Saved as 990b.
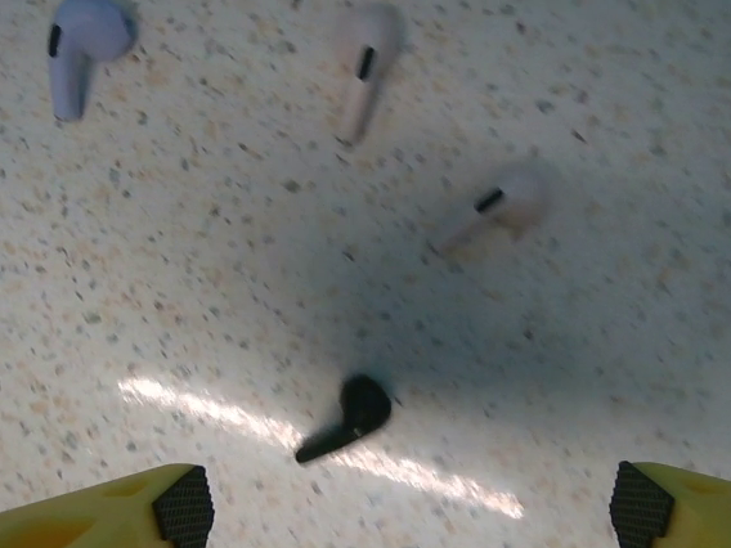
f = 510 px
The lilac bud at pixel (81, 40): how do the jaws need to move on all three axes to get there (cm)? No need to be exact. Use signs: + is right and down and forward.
-8, -8, 8
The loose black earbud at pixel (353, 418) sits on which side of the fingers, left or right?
left
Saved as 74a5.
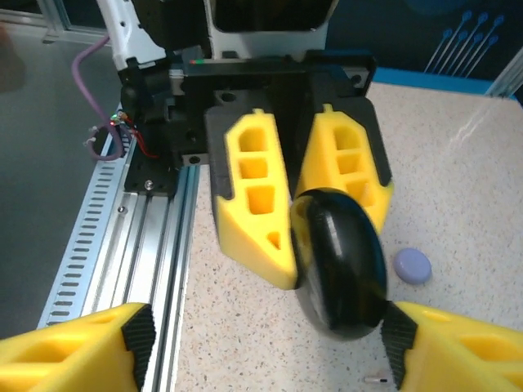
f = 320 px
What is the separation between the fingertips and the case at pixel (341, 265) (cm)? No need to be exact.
3
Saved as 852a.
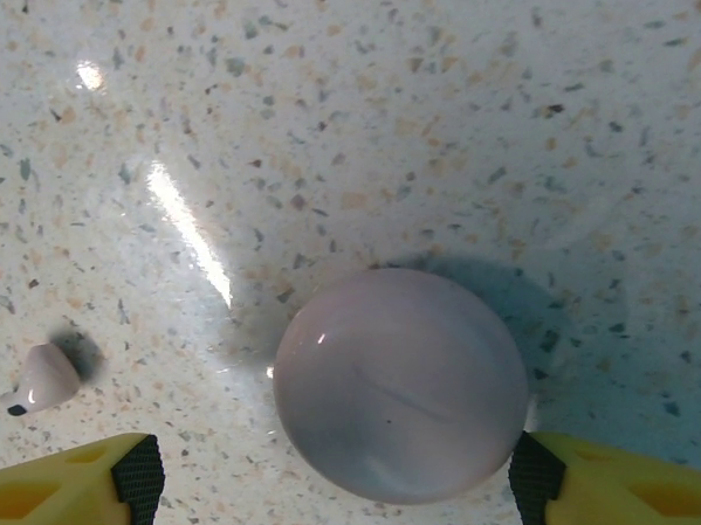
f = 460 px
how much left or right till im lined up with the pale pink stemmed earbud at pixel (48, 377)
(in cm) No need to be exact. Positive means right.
-7
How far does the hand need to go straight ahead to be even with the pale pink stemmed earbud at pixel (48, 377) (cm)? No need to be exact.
2
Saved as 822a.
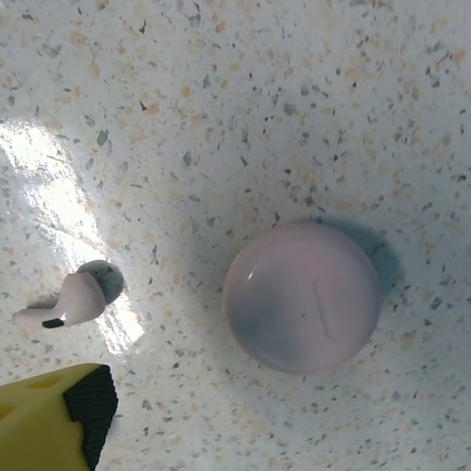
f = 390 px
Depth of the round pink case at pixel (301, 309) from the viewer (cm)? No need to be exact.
12
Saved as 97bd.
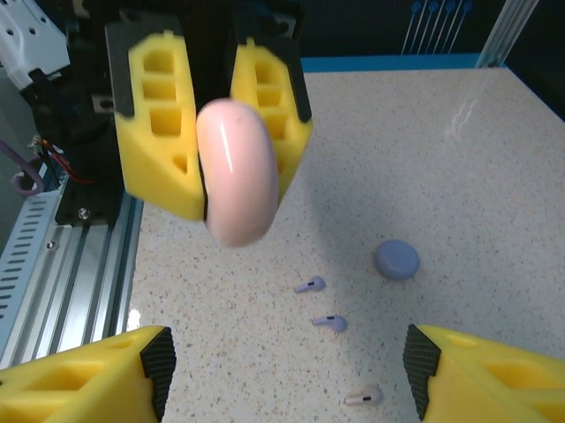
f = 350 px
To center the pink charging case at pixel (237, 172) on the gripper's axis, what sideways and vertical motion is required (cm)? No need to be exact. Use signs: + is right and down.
-1, -4
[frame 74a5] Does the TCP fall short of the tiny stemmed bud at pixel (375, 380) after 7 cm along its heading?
yes
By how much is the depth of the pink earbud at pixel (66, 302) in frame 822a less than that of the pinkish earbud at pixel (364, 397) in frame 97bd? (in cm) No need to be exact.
19
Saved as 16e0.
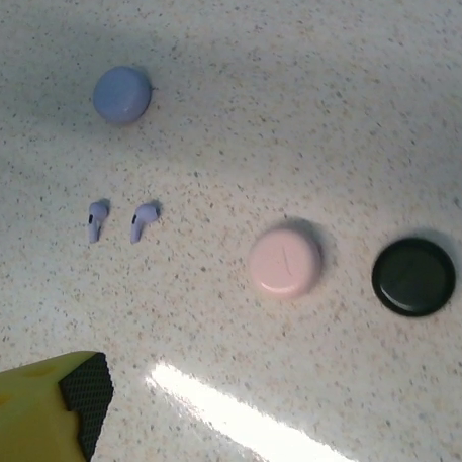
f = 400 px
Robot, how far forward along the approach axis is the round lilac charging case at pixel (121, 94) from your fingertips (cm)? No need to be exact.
27
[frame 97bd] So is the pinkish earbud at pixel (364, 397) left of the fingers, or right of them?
right
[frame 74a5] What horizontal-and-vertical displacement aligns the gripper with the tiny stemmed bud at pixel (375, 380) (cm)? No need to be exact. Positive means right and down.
12, 26
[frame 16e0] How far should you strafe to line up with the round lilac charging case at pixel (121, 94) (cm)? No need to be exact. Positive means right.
-14
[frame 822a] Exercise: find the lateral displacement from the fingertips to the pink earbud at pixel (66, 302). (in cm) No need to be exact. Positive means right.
-7
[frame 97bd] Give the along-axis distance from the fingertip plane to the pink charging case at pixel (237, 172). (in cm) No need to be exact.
3
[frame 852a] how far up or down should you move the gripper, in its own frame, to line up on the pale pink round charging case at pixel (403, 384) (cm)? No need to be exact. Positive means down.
-2
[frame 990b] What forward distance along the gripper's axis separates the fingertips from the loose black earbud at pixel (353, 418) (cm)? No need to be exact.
4
